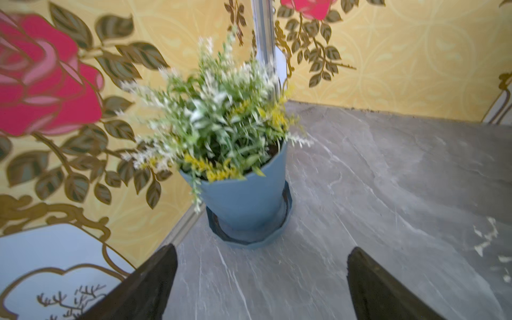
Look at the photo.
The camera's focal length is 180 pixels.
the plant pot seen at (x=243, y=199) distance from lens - 7 inches
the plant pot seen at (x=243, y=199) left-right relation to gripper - Left
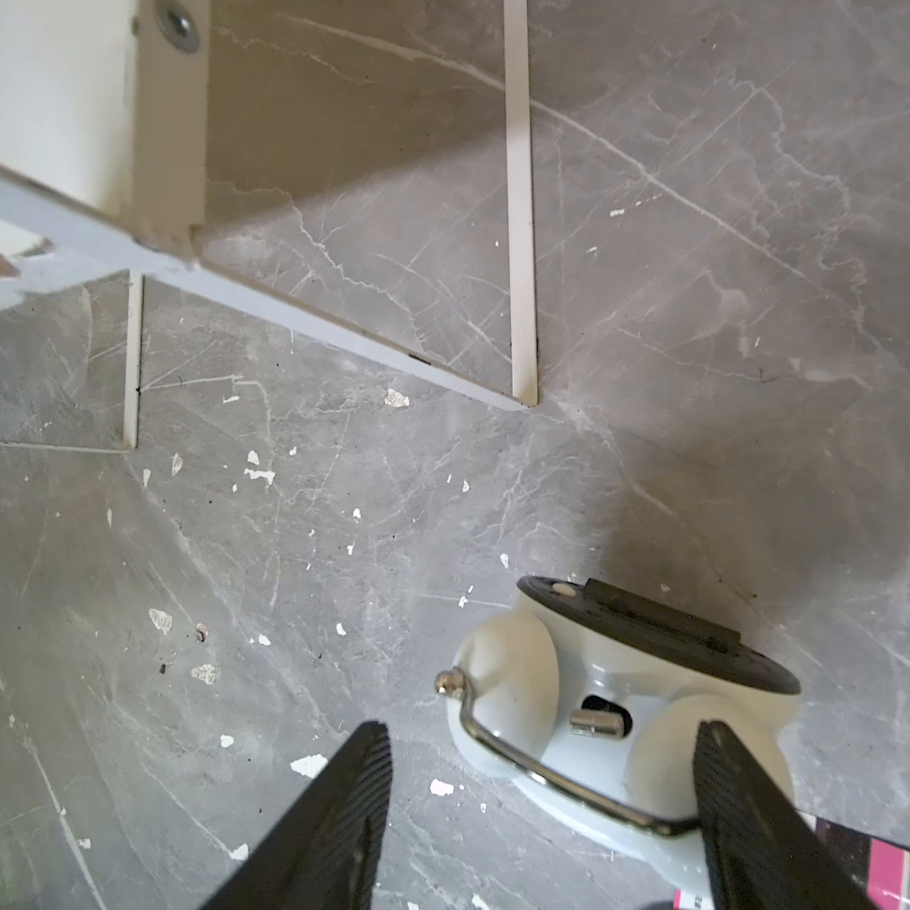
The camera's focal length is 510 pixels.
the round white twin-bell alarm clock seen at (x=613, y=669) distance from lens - 4 inches
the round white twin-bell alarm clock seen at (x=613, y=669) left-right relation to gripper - Right
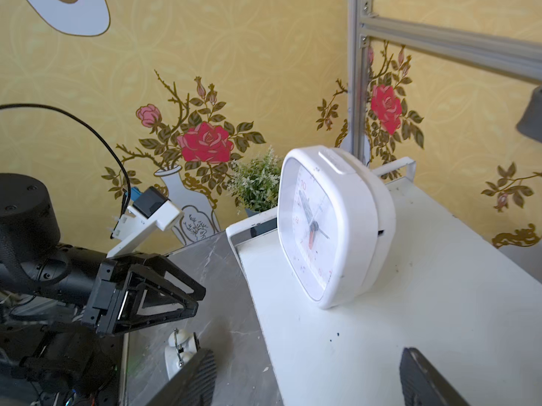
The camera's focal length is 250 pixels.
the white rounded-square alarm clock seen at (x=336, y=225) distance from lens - 5 inches
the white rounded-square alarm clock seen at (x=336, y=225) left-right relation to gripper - Right
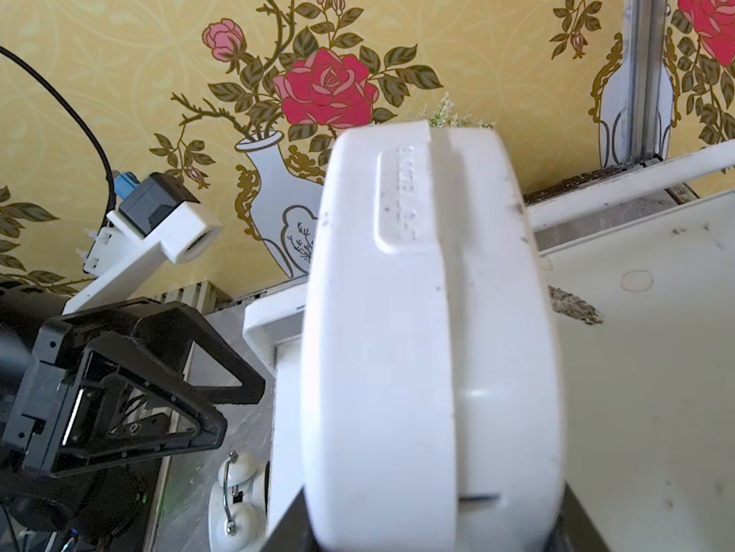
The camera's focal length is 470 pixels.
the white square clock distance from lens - 3 inches
